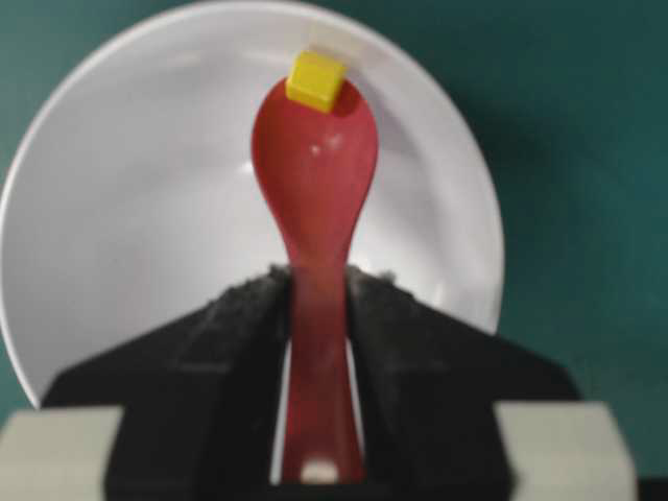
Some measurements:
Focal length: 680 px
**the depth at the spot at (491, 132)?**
10.2 in

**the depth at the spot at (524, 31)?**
10.1 in

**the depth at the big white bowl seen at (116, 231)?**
9.2 in

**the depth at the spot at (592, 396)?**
9.9 in

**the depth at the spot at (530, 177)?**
10.1 in

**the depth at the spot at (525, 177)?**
10.1 in

